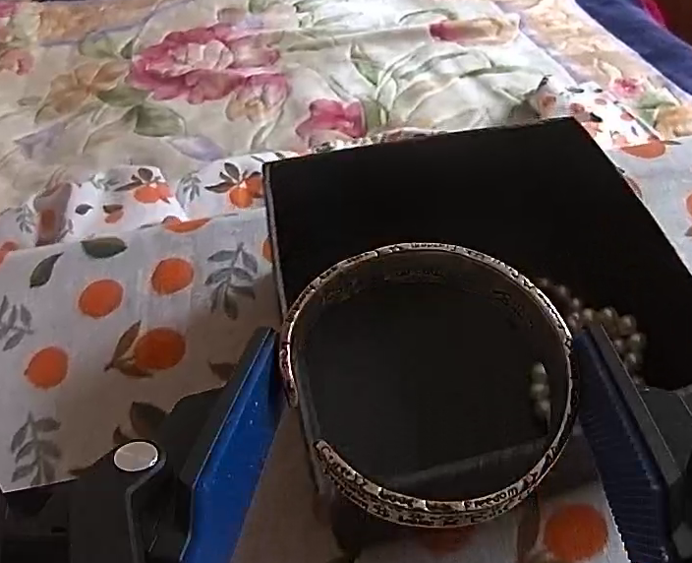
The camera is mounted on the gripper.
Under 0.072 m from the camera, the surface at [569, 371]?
nope
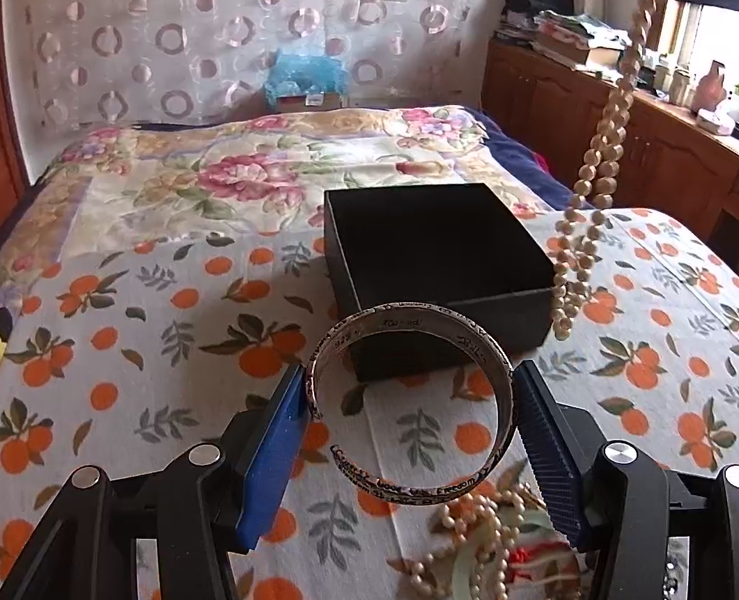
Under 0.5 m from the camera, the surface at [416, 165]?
nope
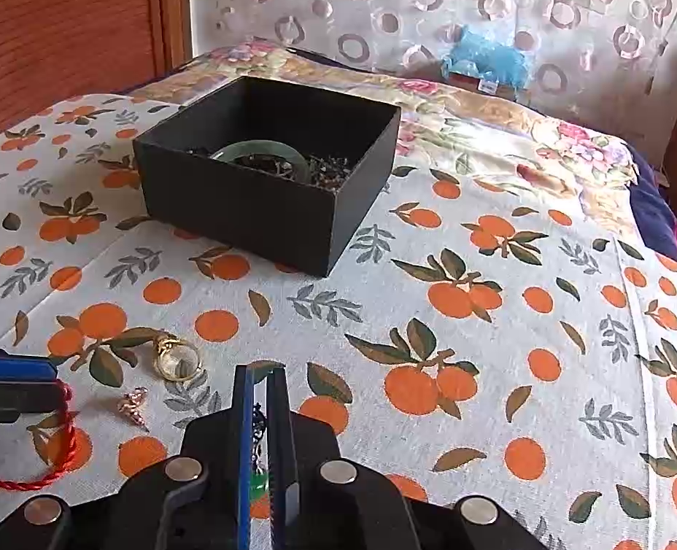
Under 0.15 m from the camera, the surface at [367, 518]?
yep
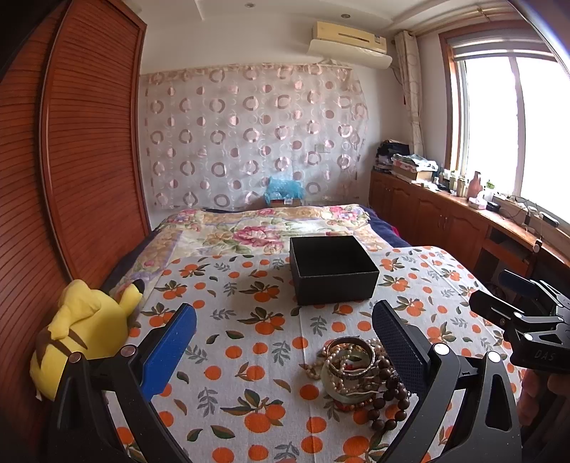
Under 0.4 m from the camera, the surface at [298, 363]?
yep
